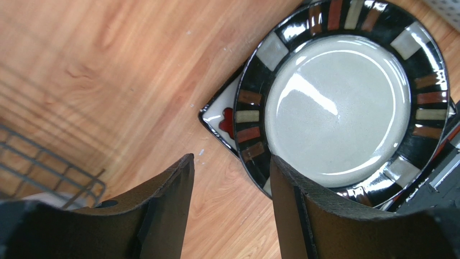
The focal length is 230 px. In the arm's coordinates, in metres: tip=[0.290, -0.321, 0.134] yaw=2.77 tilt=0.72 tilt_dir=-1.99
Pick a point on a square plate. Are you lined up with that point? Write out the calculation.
Square plate: pixel (224, 116)
Going straight down, the gripper lands at: (228, 134)
Error right in the picture ≈ -0.004 m
Error up in the picture ≈ 0.020 m
Picture right, in the arm's axes = (cos(yaw), sin(yaw)) = (cos(2.77), sin(2.77)) = (-0.932, 0.363)
Picture up, in the arm's axes = (-sin(yaw), cos(yaw)) = (-0.363, -0.932)
Move = error right * picture right + error up * picture up = -0.004 * (-0.932, 0.363) + 0.020 * (-0.363, -0.932) = (-0.004, -0.020) m
New position = tip + move = (0.290, -0.321) + (-0.004, -0.020) = (0.286, -0.341) m
Length of the move = sqrt((-0.004)^2 + (-0.020)^2) = 0.02040 m
Lined up (within 0.02 m)? 0.02040 >= 0.02, so no
